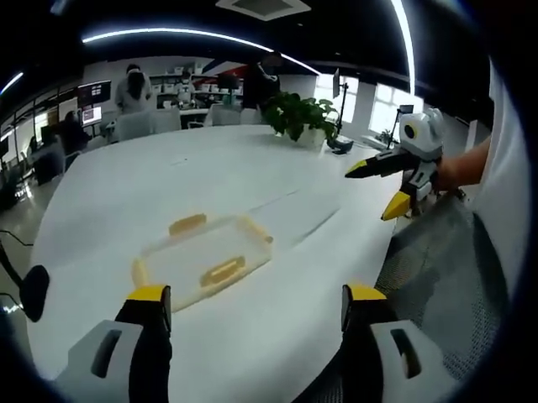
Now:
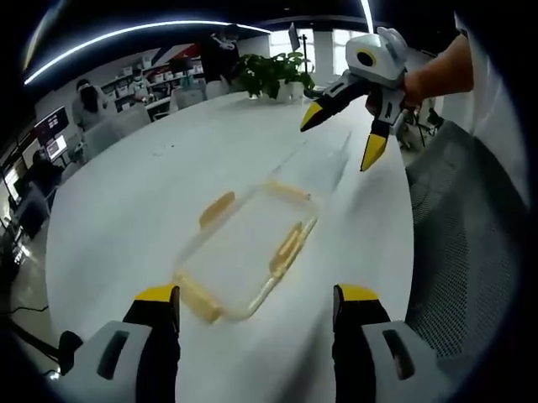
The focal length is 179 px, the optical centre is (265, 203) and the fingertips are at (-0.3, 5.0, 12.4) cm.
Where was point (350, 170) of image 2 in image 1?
[327, 228]
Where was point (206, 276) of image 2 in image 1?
[157, 271]
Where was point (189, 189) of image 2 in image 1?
[180, 201]
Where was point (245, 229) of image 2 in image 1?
[202, 248]
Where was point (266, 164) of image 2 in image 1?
[255, 201]
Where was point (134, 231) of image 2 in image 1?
[124, 219]
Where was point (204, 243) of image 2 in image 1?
[168, 247]
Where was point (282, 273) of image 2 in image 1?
[213, 291]
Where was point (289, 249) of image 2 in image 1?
[223, 274]
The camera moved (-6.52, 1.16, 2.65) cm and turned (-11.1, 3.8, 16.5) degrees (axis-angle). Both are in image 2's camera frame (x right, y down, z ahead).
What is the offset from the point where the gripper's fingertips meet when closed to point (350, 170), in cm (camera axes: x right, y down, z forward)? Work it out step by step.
In image 1: (327, 228)
Lens distortion: too large to triangulate
Depth: about 30.3 cm
Right of the camera: about 16.1 cm
Down from the camera: about -6.1 cm
From the fingertips = (right, down, depth) - fingertips = (16.1, -6.1, 30.3) - (-0.3, 5.0, 12.4) = (16.4, -11.1, 17.9) cm
Between the fingers? no
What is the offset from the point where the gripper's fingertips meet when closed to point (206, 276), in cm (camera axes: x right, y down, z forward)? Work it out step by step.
In image 1: (157, 271)
Lens distortion: too large to triangulate
Depth: about 17.4 cm
Right of the camera: about -6.4 cm
Down from the camera: about 7.8 cm
From the fingertips = (right, down, depth) - fingertips = (-6.4, 7.8, 17.4) - (-0.3, 5.0, 12.4) = (-6.1, 2.8, 5.0) cm
Between the fingers? no
